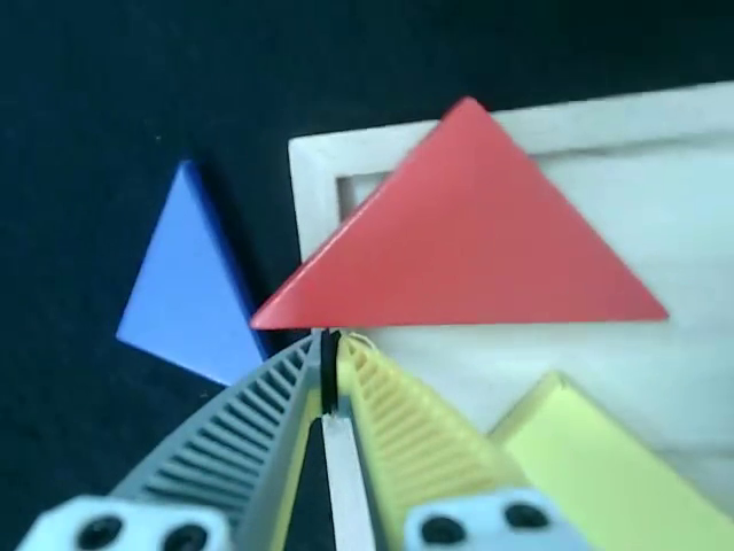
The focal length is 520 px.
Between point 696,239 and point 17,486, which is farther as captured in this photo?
point 17,486

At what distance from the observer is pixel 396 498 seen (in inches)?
3.10

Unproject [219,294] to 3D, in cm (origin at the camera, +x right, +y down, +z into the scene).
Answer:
(-3.2, 0.6, 12.2)

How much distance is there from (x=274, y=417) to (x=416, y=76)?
0.079 metres

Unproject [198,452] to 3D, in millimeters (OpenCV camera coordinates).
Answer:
(-26, 31, 87)

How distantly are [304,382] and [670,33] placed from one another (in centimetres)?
10.8

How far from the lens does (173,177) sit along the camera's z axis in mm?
125

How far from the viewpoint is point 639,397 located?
126mm

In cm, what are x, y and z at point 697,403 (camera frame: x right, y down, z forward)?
(8.2, 3.2, 12.5)

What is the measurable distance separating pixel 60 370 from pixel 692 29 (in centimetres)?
16.9

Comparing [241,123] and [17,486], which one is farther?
[17,486]

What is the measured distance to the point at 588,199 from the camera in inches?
4.67

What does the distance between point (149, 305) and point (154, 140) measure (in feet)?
0.129

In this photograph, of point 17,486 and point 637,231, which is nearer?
point 637,231

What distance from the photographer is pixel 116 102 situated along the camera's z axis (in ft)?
0.403

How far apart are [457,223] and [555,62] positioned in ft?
0.137

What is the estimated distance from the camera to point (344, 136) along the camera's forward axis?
0.118 m

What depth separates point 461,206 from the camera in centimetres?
11.1

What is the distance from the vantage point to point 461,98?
117 mm

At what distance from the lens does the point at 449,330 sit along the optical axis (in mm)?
127

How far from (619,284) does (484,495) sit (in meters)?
0.062
